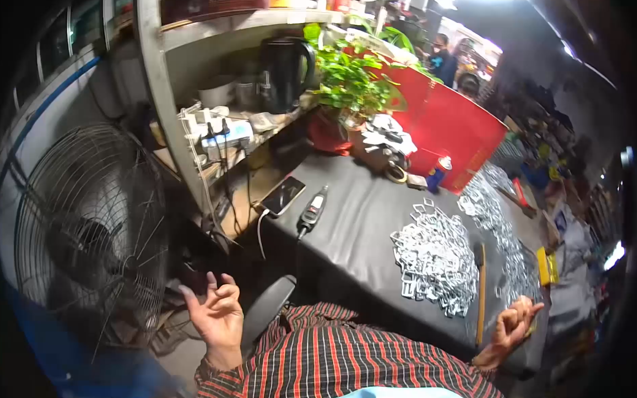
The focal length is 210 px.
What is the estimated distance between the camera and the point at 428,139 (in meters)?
0.690

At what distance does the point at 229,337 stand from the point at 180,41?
50.3 centimetres

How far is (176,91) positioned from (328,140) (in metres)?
0.664

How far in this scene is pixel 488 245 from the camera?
0.680 metres

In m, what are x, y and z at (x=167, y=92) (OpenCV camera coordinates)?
(-0.253, -0.180, 0.249)

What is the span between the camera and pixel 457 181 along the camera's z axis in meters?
0.787

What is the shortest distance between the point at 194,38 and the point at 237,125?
12.26 inches

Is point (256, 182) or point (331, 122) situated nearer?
point (331, 122)

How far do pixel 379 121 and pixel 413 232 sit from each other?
0.425 metres

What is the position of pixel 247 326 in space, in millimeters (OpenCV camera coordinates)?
(-199, 360, 483)

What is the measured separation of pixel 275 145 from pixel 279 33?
59.0cm

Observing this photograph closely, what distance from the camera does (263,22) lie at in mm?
331

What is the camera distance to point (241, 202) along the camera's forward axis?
816mm

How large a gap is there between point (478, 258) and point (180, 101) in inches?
51.97

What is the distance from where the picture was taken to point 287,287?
56.9 centimetres

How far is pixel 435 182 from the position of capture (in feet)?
2.641

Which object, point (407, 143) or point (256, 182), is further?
point (256, 182)

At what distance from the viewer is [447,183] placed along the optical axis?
807 millimetres

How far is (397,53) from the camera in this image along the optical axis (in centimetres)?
56.1

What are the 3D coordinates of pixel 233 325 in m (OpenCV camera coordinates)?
(-0.132, 0.197, 0.262)
